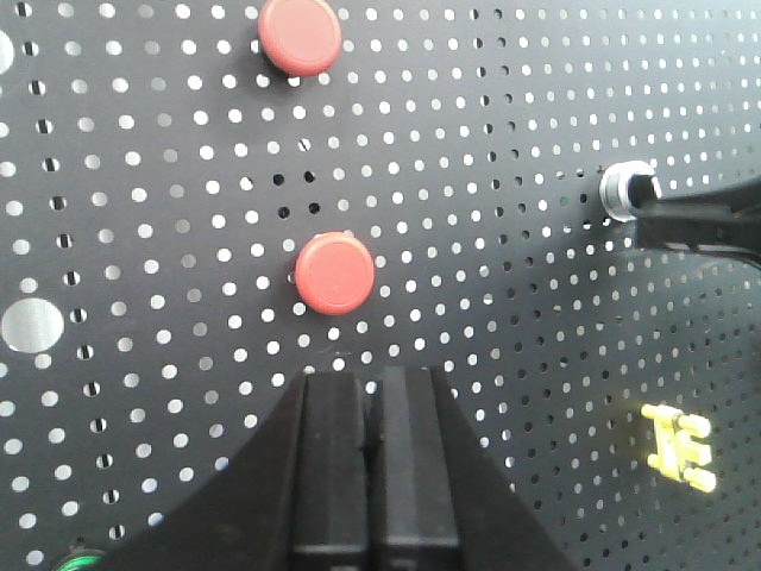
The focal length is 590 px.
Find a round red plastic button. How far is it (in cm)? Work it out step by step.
Pixel: (334, 271)
Opposite edges: (334, 231), (334, 314)
Size in pixels = 314 - 231 = 83 px
Actual size ~ 3.9 cm
Distance = focal length * actual size / size in pixels = 590 * 3.9 / 83 = 27.7 cm
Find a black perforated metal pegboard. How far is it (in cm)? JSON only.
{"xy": [500, 107], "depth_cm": 33.6}
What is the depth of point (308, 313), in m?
0.29
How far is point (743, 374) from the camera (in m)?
0.43
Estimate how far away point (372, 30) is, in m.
0.30
